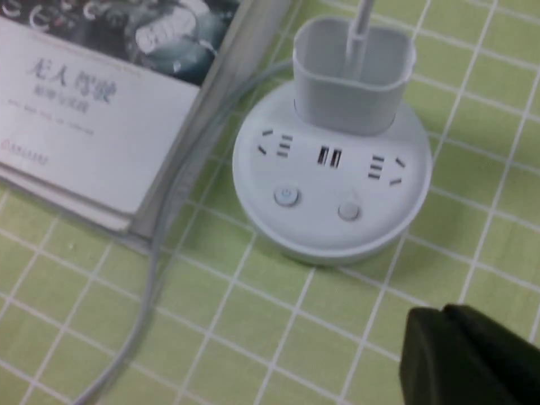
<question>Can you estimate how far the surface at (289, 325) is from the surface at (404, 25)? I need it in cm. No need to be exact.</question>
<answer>26 centimeters</answer>
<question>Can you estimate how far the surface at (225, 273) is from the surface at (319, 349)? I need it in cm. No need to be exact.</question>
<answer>8 centimeters</answer>
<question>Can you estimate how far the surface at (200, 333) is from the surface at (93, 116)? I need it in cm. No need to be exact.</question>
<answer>17 centimeters</answer>
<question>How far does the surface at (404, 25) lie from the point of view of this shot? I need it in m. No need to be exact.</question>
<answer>0.42 meters</answer>
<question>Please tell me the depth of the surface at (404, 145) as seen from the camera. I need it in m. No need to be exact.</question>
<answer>0.35 meters</answer>
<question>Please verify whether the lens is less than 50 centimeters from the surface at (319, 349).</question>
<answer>yep</answer>
